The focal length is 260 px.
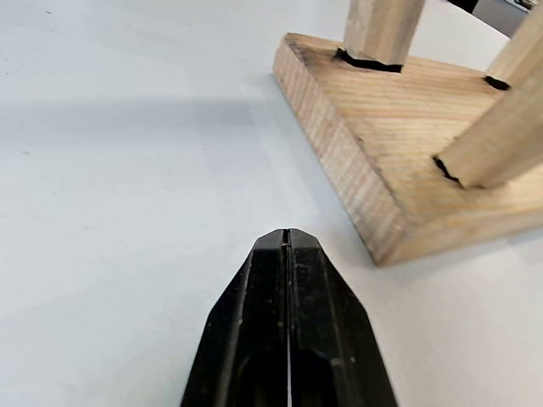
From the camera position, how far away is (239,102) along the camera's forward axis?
14.4 centimetres

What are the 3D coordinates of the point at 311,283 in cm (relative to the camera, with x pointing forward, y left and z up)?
(6.5, -0.8, -1.6)

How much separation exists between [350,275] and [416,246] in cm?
2.8

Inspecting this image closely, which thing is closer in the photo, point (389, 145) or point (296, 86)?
point (389, 145)

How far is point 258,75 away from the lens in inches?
6.53

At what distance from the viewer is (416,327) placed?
92 mm

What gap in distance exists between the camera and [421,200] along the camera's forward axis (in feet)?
0.314

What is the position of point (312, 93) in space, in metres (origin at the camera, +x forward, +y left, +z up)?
(0.136, -0.017, 0.067)

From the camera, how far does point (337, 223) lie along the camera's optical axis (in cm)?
11.2

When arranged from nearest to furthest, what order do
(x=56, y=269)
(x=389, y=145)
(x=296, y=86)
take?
(x=56, y=269), (x=389, y=145), (x=296, y=86)

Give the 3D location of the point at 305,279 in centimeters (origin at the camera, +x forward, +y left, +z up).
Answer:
(6.6, -0.6, -1.5)

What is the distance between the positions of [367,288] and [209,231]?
6.3 cm

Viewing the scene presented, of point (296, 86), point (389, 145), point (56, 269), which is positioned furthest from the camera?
point (296, 86)

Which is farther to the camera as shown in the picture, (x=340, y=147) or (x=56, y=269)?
(x=340, y=147)

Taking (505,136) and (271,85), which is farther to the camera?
(271,85)

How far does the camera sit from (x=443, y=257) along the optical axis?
0.114m

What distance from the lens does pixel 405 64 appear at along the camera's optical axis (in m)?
0.182

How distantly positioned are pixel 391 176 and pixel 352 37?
4.01 inches

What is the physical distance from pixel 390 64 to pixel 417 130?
0.198 feet

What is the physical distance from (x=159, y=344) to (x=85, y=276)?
3.2 cm

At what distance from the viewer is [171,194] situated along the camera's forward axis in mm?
102

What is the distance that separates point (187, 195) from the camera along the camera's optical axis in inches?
4.06
